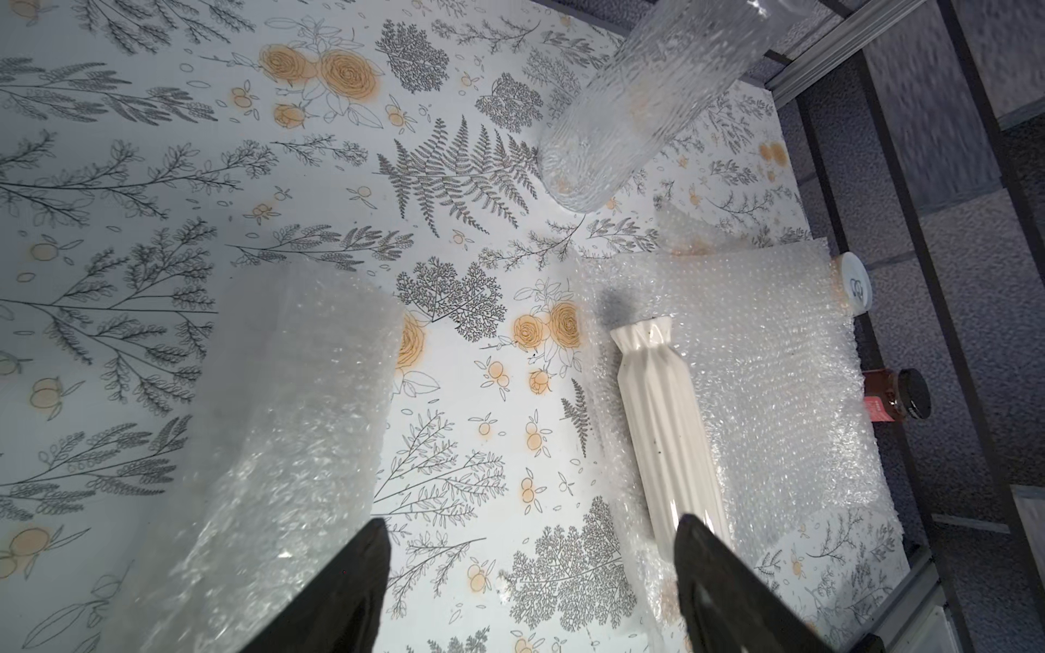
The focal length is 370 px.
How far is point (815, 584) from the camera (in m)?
0.414
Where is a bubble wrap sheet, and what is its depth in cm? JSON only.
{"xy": [763, 325], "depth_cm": 43.1}
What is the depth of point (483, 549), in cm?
25.4
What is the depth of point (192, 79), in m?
0.231
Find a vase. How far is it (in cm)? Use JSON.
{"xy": [694, 44], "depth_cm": 21.3}
